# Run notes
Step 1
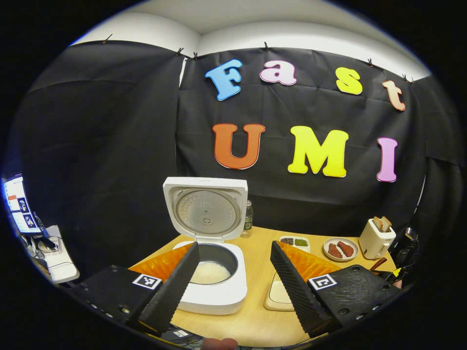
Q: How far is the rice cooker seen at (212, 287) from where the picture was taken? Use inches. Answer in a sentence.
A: The rice cooker seen at (212, 287) sits about 10.4 in away.
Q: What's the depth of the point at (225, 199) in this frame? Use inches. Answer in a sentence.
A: I'd estimate 15.6 in.
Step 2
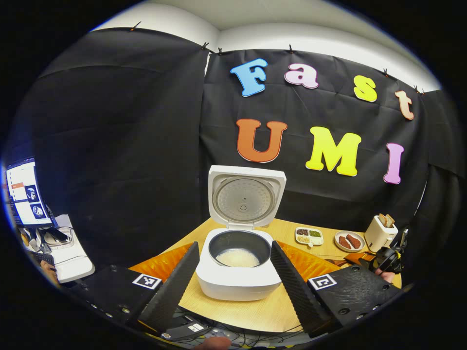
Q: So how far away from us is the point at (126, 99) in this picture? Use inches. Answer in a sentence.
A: I'd estimate 20.2 in.
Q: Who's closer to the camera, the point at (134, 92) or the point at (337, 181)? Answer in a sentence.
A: The point at (134, 92) is the nearer one.
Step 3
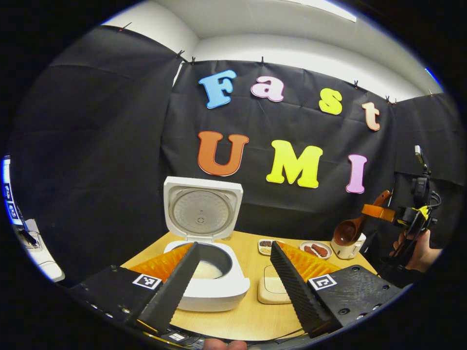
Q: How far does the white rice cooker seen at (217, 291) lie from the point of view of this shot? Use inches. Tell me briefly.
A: Around 9.6 in.
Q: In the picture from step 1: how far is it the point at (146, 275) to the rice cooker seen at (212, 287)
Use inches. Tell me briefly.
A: Around 11.3 in, point to point.
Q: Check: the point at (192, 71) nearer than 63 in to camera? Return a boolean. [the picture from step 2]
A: True
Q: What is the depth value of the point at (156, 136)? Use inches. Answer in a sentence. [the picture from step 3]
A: The depth is 33.7 in.
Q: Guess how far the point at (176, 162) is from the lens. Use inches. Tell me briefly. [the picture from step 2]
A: 34.0 in.
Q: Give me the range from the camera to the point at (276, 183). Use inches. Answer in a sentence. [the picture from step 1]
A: I'd say 32.2 in.
